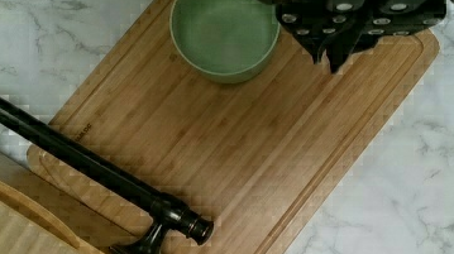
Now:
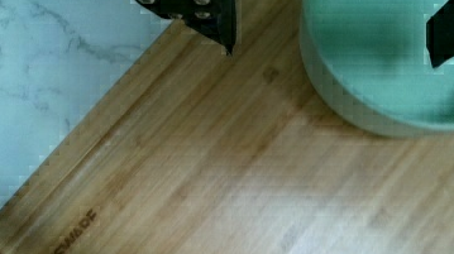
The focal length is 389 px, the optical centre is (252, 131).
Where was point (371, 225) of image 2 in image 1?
[219, 126]
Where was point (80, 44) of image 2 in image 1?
[81, 46]
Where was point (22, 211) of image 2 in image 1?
[58, 123]
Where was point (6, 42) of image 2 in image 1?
[44, 47]
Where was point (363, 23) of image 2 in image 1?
[217, 30]
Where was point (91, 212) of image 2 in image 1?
[89, 125]
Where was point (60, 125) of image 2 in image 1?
[72, 87]
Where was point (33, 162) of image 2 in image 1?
[60, 105]
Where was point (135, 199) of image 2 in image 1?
[109, 118]
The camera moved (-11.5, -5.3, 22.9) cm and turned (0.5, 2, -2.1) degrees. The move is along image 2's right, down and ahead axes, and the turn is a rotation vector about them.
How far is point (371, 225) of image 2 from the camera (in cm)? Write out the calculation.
In image 1: (219, 126)
Lens distortion: small
Without the rotation = (219, 126) rotated by (-0.5, -2, 2.1) degrees = (205, 128)
Disparity in x = 205 - 371 = -166 px
Pixels from centre = 205 - 252 = -47 px
Depth = (focal length × move right - pixels from centre × move ahead) / disparity = (389 × (-11.5) - (-47) × 22.9) / (-166) = (-4473.5 - (-1076.3)) / (-166) = -3397.2 / (-166) = 20.5 cm
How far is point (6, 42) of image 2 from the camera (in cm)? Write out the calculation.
In image 1: (44, 47)
Lens distortion: small
Without the rotation = (44, 47) rotated by (-0.5, -2, 2.1) degrees = (30, 41)
Disparity in x = 30 - 6 = 24 px
Pixels from centre = 30 - 252 = -222 px
Depth = (focal length × move right - pixels from centre × move ahead) / disparity = (389 × (-11.5) - (-222) × 22.9) / 24 = (-4473.5 - (-5083.8)) / 24 = 610.3 / 24 = 25.4 cm
